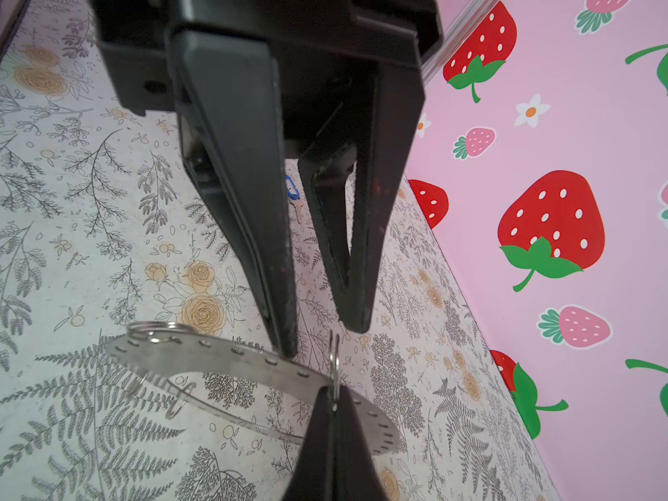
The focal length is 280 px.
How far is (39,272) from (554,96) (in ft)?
2.599

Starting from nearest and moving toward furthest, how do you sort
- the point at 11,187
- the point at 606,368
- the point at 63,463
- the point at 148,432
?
1. the point at 63,463
2. the point at 148,432
3. the point at 11,187
4. the point at 606,368

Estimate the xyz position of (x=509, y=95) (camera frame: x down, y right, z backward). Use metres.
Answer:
(-0.316, 0.383, -0.602)

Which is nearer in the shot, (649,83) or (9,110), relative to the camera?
(9,110)

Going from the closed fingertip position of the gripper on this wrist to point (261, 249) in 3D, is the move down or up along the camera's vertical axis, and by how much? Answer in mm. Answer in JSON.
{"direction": "up", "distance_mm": 49}

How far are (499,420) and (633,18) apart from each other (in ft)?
2.190

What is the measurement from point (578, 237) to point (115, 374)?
26.53 inches

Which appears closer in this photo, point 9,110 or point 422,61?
point 422,61

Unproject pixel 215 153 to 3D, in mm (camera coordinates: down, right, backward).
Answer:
(-21, -28, -66)

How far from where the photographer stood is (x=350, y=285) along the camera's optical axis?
3.85 inches

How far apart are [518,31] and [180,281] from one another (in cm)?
79.3

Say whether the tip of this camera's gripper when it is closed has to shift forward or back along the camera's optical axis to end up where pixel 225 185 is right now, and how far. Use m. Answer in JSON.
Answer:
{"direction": "back", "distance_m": 0.025}

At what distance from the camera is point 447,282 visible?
595 mm

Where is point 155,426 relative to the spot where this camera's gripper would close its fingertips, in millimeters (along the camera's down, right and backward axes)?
(76, -134, -119)

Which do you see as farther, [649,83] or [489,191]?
[489,191]

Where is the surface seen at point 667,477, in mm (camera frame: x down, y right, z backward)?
(300, 471, -401)

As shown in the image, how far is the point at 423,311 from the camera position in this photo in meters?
0.493

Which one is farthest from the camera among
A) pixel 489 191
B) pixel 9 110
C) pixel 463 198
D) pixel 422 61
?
pixel 463 198

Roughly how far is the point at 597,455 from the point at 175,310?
65.4 centimetres

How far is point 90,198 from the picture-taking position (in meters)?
0.266

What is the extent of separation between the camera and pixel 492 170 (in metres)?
0.620

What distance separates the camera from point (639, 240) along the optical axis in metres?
0.440

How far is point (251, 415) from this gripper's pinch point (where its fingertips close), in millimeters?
199

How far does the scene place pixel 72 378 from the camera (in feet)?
0.660

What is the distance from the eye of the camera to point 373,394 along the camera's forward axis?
1.139 feet

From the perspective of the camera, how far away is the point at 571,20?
525 millimetres
